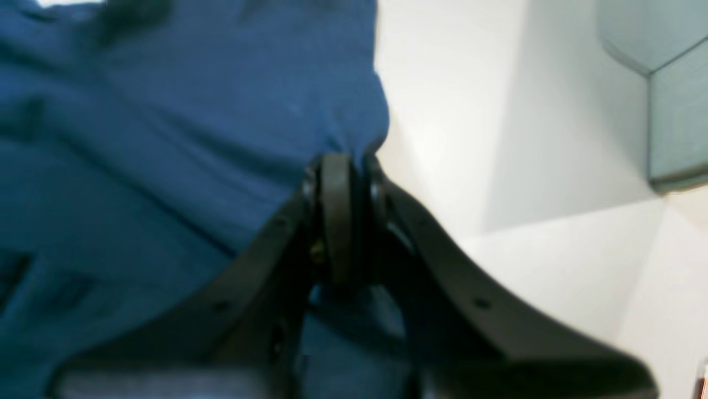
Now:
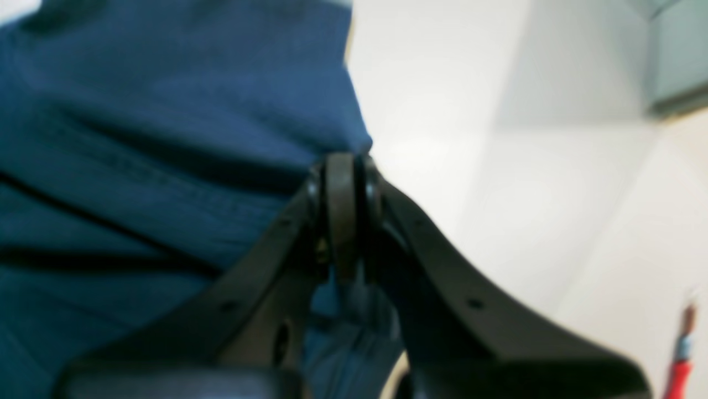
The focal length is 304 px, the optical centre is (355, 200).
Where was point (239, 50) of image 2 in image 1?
[196, 201]
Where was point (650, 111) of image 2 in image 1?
[648, 185]
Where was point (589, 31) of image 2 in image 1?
[571, 112]
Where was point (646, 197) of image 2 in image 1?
[655, 283]
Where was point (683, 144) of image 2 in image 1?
[687, 216]
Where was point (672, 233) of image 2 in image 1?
[688, 319]
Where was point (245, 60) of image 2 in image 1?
[203, 211]
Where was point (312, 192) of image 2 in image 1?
on the gripper
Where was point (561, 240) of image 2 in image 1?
hidden
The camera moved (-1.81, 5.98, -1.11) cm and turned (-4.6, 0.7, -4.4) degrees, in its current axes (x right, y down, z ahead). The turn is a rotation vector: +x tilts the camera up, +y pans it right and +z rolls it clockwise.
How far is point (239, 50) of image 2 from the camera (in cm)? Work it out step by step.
Match in image 1: (196, 201)
Lens distortion: small
With the camera's turn undone = (196, 201) rotated by (4.6, -0.7, 4.4) degrees = (192, 164)
Disparity in y = 164 - 50 = 114 px
Pixels from centre = 164 - 200 = -36 px
Depth = (focal length * move down - pixels from centre * move ahead) / disparity = (304 * 5.98 - (-36) * (-1.11)) / 114 = (1817.92 - 39.96) / 114 = 1777.96 / 114 = 15.6 cm
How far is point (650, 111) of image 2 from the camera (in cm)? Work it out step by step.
Match in image 1: (648, 185)
Lens distortion: small
With the camera's turn undone = (648, 185) rotated by (4.6, -0.7, 4.4) degrees = (643, 183)
Disparity in y = 183 - 111 = 72 px
Pixels from centre = 183 - 200 = -17 px
Depth = (focal length * move down - pixels from centre * move ahead) / disparity = (304 * 5.98 - (-17) * (-1.11)) / 72 = (1817.92 - 18.87) / 72 = 1799.05 / 72 = 25.0 cm
